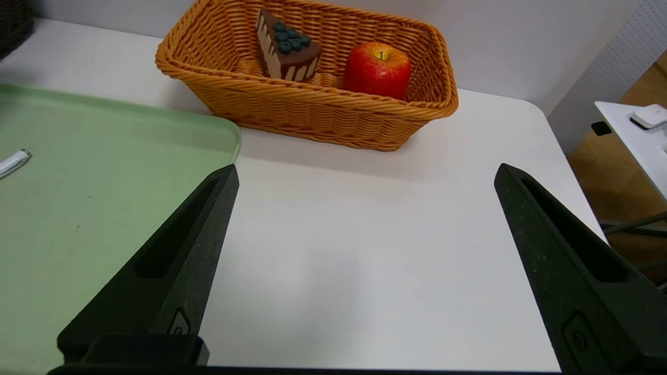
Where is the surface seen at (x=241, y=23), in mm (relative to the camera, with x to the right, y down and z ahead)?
(-124, -219, 439)

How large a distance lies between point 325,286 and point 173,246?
20.6cm

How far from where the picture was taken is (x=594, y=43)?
45.8 centimetres

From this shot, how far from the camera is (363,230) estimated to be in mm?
325

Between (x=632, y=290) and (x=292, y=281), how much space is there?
23.5cm

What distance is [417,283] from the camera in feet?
0.972

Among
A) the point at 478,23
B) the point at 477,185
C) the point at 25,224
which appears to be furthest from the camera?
the point at 478,23

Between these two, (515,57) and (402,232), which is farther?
(515,57)

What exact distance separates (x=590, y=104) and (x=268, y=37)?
1407 millimetres

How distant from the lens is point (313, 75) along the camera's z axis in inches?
17.38

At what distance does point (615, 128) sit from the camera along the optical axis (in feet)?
3.268

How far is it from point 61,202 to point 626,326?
0.376 metres

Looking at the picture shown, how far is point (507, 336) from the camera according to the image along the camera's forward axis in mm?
276

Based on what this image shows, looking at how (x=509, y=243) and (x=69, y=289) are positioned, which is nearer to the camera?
(x=69, y=289)

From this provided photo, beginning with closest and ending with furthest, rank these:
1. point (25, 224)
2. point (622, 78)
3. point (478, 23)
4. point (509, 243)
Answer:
point (25, 224) → point (509, 243) → point (478, 23) → point (622, 78)

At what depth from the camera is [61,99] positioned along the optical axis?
1.219 ft

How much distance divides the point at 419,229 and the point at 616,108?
1.121 meters

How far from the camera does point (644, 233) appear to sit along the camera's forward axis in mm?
1412

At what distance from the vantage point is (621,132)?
98.4cm

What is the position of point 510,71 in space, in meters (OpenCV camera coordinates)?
(0.253, -0.176, 0.490)

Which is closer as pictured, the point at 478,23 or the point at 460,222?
the point at 460,222

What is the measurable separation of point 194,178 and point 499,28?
0.427 metres

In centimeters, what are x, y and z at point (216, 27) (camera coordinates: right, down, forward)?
(-14.6, -20.0, 41.1)
